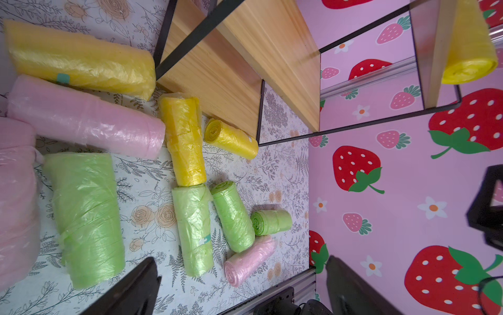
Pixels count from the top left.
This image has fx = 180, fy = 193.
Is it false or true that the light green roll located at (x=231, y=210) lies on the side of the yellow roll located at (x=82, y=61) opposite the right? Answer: false
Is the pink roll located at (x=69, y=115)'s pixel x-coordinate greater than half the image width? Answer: no
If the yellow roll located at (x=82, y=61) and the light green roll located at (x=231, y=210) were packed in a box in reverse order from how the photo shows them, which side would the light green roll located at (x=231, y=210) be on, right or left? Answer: left
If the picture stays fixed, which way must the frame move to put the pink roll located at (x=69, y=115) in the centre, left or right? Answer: left
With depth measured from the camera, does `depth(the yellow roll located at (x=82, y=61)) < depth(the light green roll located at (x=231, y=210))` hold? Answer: yes
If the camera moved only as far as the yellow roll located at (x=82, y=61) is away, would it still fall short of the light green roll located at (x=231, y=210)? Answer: yes
